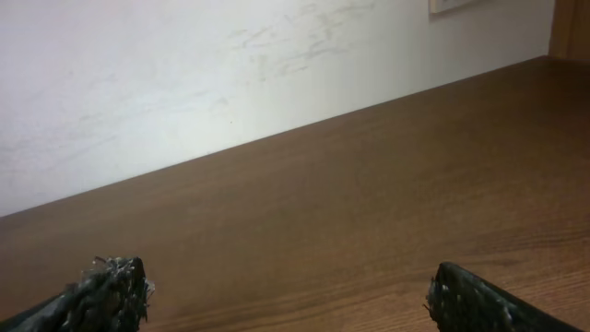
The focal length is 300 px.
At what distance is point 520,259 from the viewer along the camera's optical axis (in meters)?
0.255

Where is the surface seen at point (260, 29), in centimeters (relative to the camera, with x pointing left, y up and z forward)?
(5.7, 24.2, 53.4)

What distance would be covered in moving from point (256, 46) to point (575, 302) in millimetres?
533

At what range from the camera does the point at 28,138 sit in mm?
586

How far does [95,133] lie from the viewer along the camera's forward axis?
0.593 m

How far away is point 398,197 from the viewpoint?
365 mm

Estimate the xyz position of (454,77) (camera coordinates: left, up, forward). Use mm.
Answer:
(-332, 179, 610)

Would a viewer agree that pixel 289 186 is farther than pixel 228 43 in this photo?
No

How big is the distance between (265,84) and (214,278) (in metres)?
0.377

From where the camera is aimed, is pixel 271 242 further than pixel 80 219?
No

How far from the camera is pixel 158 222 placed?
18.27 inches

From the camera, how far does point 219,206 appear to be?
1.499 ft

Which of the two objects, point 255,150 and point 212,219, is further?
point 255,150

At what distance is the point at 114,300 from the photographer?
0.078m

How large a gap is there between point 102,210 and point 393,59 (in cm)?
62.3

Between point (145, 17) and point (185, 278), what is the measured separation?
435 millimetres

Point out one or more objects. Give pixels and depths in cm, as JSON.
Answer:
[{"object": "white wall", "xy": [230, 64], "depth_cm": 55.7}]

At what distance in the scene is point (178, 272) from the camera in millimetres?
359
